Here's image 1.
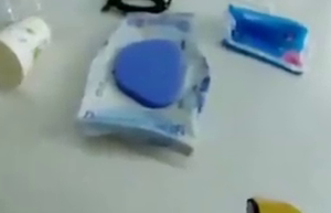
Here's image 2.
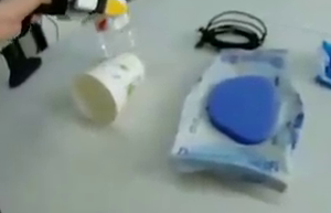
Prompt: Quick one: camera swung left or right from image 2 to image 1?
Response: right

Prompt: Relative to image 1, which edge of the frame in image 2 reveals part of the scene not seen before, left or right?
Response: left

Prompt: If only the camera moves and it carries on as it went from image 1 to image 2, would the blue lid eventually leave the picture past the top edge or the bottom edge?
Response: the bottom edge

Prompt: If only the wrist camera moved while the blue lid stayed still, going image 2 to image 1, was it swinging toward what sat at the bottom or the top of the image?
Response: the bottom

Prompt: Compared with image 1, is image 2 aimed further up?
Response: yes

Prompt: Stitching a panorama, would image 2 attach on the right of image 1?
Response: no

